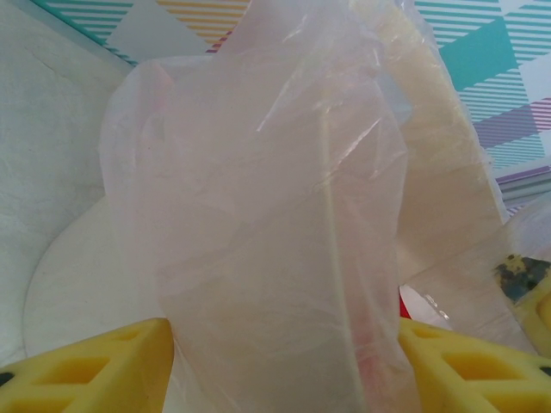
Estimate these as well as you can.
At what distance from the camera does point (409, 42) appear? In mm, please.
205

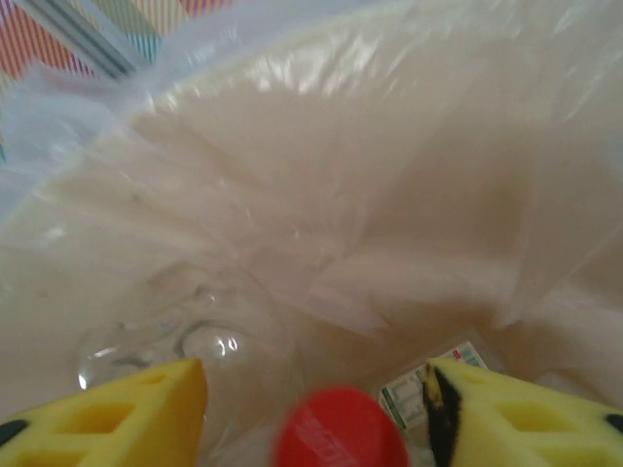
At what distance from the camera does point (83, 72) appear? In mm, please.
607

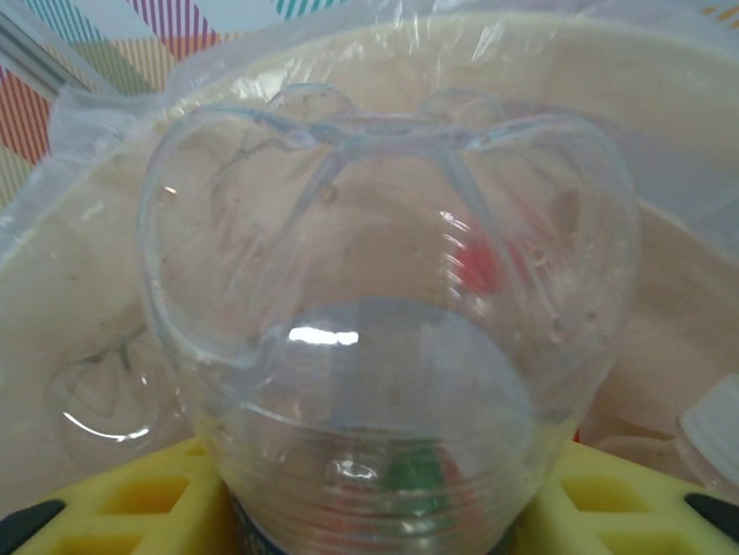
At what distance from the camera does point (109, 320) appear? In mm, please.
180

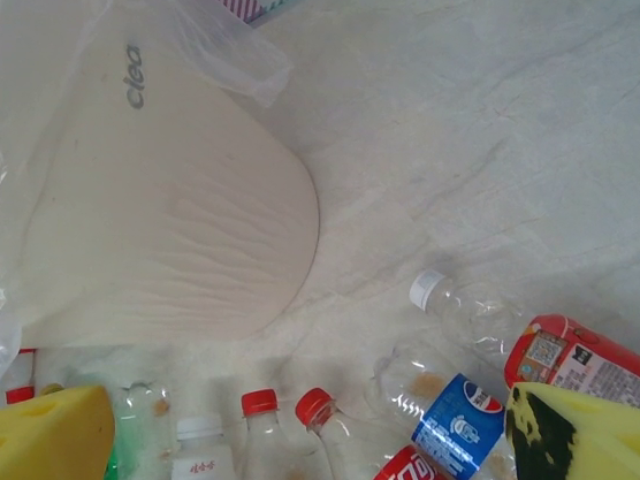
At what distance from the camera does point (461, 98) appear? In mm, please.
390

